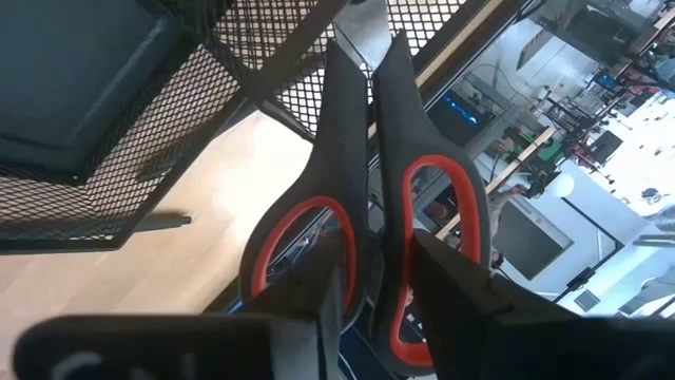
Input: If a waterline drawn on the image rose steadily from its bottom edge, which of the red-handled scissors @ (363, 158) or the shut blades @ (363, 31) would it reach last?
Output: The shut blades
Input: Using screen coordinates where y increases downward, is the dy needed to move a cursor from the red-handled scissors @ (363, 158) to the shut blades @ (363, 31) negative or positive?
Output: Negative
